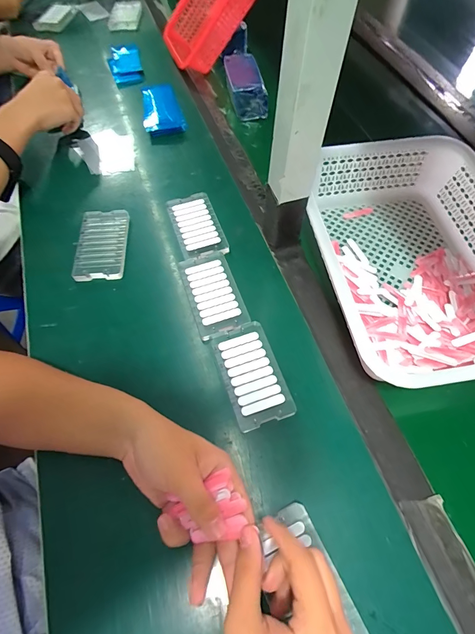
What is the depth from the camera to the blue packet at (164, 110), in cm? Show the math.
Edges: (164, 84), (164, 135)
Real size across the line of sight: about 9.6 cm
Size in the image = 135 - 84 = 51 px
Focal length: about 340 px
Distance from the camera = focal length * real size / size in the image = 340 * 9.6 / 51 = 64.0 cm
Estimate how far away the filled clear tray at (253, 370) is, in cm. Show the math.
Edges: (236, 328), (269, 421)
Real size across the line of sight: about 11.9 cm
Size in the image = sqrt((269 - 236)^2 + (421 - 328)^2) = 99 px
Distance from the camera = focal length * real size / size in the image = 340 * 11.9 / 99 = 40.9 cm
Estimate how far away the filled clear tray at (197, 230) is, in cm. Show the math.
Edges: (201, 192), (223, 254)
Real size across the line of sight: about 9.9 cm
Size in the image = sqrt((223 - 201)^2 + (254 - 192)^2) = 66 px
Distance from the camera = focal length * real size / size in the image = 340 * 9.9 / 66 = 51.0 cm
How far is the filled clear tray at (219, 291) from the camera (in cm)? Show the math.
Edges: (198, 256), (226, 330)
Real size across the line of sight: about 10.7 cm
Size in the image = sqrt((226 - 198)^2 + (330 - 256)^2) = 79 px
Distance from the camera = focal length * real size / size in the image = 340 * 10.7 / 79 = 46.1 cm
